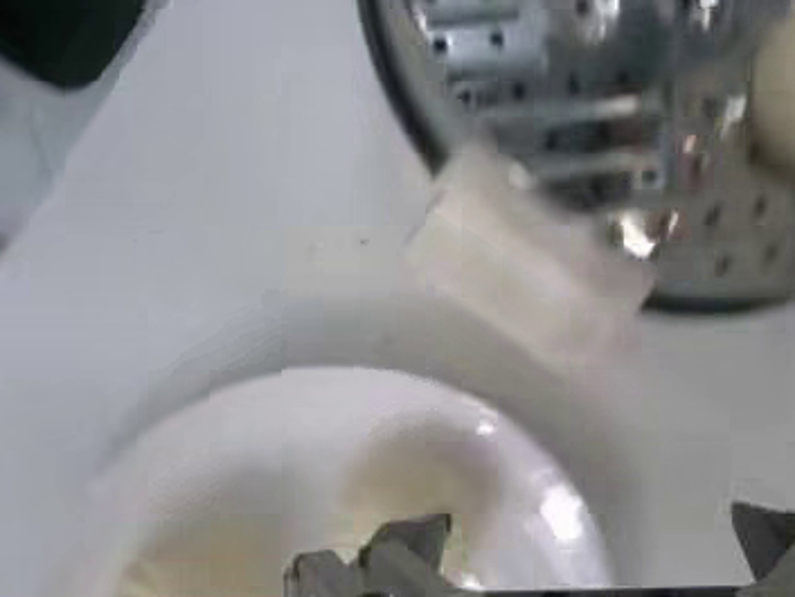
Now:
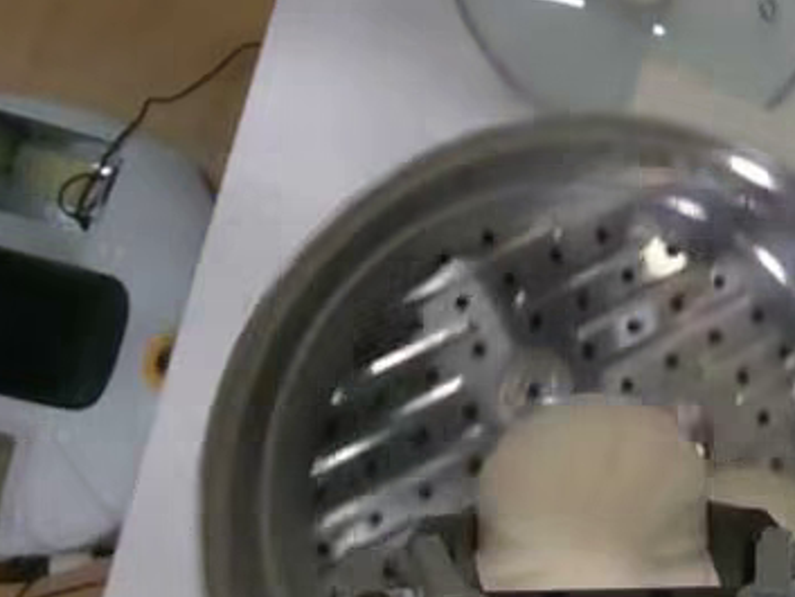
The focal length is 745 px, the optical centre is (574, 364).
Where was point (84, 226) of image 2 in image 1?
out of view
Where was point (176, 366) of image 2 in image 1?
out of view
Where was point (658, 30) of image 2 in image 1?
out of view
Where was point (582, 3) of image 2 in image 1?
out of view
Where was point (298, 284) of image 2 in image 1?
out of view
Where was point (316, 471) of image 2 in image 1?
out of view
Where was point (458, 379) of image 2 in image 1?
out of view
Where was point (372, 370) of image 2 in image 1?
out of view
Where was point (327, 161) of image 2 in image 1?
out of view
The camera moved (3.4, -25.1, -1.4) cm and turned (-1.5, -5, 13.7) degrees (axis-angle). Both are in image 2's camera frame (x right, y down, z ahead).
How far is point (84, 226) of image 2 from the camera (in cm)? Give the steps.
Match in image 1: out of view, so can't triangulate
Depth by eye ≈ 94.6 cm
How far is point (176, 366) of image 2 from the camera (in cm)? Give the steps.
Match in image 1: out of view, so can't triangulate
Depth by eye ≈ 46.6 cm
